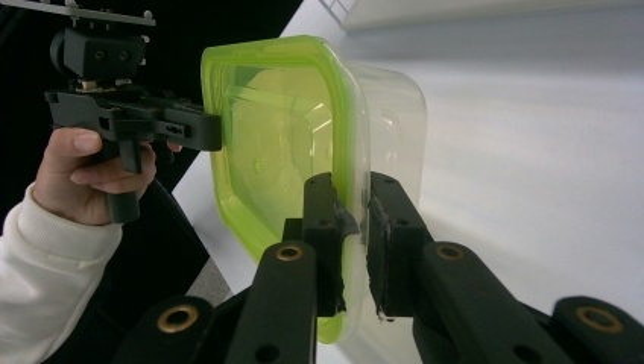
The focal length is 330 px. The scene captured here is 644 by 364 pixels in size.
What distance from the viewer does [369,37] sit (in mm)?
357

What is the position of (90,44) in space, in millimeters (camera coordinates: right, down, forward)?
(-152, -90, 215)

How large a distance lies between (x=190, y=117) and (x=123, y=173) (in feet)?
0.274

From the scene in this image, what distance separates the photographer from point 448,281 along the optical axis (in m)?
0.058

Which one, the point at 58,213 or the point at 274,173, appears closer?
the point at 274,173

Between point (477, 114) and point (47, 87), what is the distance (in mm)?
1129

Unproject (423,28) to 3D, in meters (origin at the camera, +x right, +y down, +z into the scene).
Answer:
(0.094, -0.142, 0.304)

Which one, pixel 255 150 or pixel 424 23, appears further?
pixel 424 23

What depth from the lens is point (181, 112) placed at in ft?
0.726

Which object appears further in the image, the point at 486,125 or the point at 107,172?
the point at 107,172

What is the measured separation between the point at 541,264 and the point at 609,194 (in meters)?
0.045

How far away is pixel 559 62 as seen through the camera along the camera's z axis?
0.658 feet

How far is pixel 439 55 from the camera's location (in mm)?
274

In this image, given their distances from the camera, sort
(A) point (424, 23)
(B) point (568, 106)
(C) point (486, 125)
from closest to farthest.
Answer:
(B) point (568, 106) < (C) point (486, 125) < (A) point (424, 23)

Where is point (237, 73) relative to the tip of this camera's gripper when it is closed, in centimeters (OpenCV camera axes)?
(-5.9, -7.1, 8.4)

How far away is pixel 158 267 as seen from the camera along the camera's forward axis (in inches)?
48.12

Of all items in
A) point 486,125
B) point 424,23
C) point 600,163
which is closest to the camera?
point 600,163

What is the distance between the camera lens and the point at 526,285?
15.9 cm

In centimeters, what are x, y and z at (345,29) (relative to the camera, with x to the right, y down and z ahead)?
(2.9, -18.1, 39.1)

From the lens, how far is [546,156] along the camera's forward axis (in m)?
0.181

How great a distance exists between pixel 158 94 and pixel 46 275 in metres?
0.190

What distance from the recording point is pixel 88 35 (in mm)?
214

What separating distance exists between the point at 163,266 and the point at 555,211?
1.314 m

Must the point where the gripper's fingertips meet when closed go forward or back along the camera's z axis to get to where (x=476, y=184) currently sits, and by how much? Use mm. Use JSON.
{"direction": "forward", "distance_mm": 88}

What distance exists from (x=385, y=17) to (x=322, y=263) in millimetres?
322

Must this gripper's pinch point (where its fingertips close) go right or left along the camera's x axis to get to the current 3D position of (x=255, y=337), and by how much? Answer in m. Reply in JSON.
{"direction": "left", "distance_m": 0.018}

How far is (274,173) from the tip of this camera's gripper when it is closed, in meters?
0.096
